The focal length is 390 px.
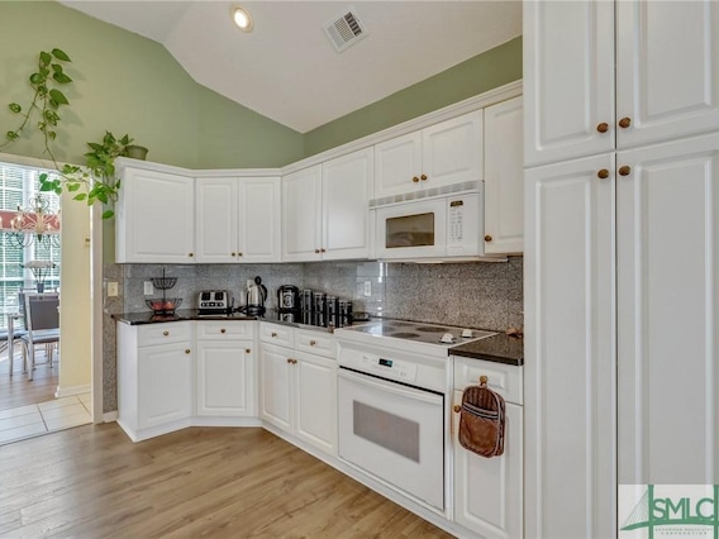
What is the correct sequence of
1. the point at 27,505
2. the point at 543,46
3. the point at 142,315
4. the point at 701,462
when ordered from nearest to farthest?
the point at 701,462
the point at 543,46
the point at 27,505
the point at 142,315

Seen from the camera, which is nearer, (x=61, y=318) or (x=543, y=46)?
(x=543, y=46)

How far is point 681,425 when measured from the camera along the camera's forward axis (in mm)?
1302

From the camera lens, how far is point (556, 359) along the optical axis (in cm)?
155

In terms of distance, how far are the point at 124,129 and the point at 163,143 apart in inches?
12.9

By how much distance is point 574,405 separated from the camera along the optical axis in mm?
1509

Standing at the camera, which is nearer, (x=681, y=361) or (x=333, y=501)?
(x=681, y=361)

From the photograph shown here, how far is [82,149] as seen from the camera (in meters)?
3.09

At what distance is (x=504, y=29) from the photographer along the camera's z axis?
7.84 feet

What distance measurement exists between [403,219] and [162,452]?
91.7 inches

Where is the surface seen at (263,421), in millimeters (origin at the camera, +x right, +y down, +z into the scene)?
(-779, 1235, 3139)

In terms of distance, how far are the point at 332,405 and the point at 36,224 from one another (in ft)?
18.7

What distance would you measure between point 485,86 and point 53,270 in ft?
22.6

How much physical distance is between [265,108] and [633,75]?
317cm

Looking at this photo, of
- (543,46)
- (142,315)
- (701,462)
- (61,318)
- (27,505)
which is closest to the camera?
(701,462)

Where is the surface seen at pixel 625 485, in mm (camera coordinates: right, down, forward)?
(928, 754, 1409)

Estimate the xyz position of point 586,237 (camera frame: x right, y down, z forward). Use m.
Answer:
(0.83, -0.12, 1.48)

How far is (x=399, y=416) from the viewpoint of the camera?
211 cm

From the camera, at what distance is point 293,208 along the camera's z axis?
3.27 metres

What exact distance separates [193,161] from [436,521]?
3530 millimetres

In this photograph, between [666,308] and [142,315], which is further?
[142,315]

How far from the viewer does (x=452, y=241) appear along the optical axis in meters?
2.21

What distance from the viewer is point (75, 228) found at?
157 inches
